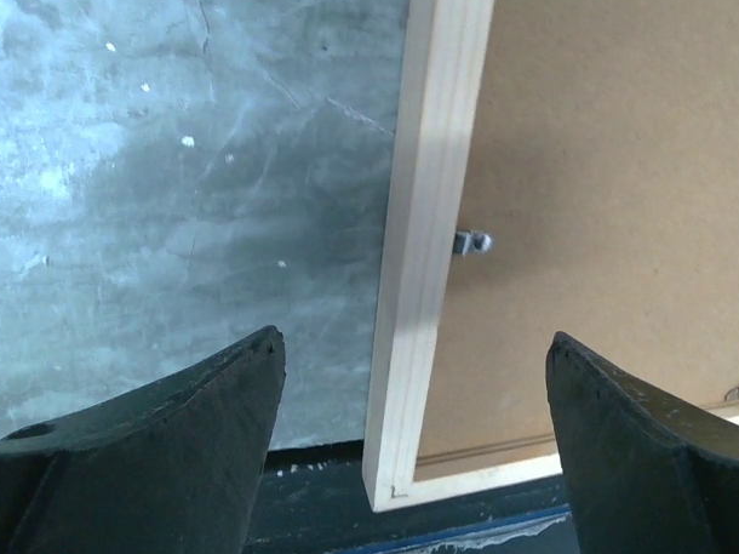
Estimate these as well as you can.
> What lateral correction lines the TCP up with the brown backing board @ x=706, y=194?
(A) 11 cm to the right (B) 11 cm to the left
A
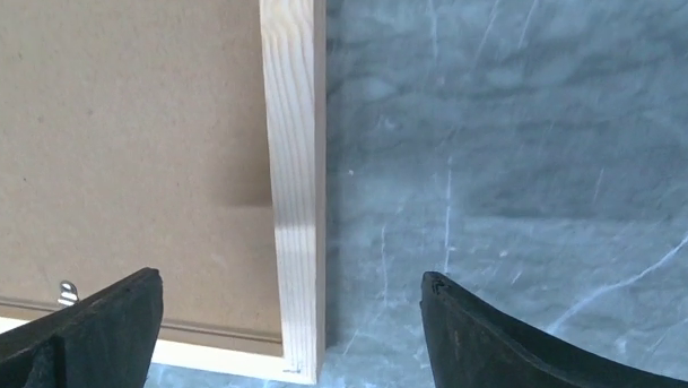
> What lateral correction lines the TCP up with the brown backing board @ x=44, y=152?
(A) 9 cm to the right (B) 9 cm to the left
B
